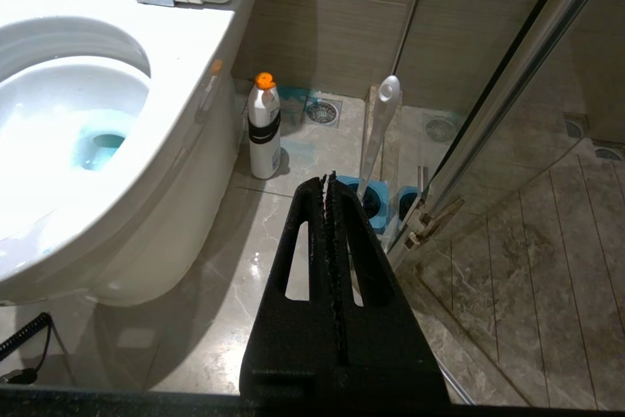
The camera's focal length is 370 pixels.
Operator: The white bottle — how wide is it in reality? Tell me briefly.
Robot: 0.061 metres
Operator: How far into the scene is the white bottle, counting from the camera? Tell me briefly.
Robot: 0.685 metres, roughly.
